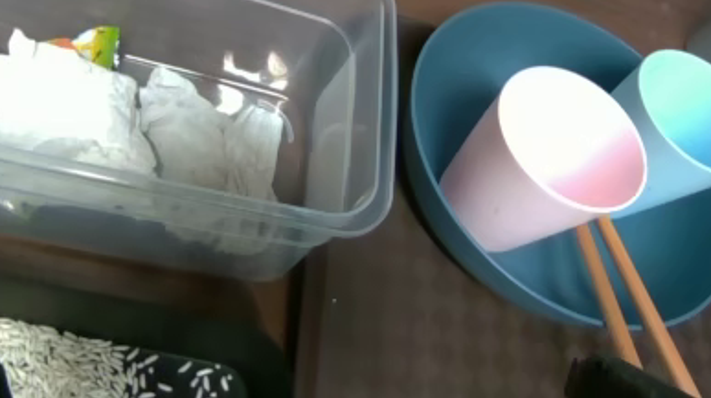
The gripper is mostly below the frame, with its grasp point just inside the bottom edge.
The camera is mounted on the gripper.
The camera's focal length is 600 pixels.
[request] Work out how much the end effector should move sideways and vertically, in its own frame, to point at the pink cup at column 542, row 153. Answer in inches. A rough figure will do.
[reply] right: 5 inches and down: 2 inches
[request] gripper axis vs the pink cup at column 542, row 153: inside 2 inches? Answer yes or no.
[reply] no
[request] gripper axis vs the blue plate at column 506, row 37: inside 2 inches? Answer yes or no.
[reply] no
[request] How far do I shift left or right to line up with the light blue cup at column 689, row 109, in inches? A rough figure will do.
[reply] right: 9 inches
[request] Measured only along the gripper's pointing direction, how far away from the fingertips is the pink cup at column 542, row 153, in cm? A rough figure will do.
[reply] approx. 22 centimeters
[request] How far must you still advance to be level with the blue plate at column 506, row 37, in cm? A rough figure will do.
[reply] approx. 31 centimeters
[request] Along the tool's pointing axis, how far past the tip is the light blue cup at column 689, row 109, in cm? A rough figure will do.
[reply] approx. 25 centimeters
